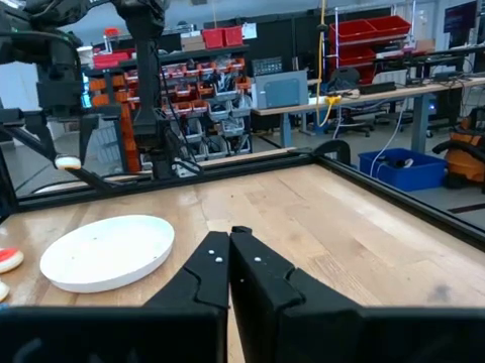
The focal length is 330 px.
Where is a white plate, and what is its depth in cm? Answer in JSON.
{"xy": [116, 248], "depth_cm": 49.5}
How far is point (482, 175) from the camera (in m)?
1.965
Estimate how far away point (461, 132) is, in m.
2.039
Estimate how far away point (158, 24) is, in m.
0.690
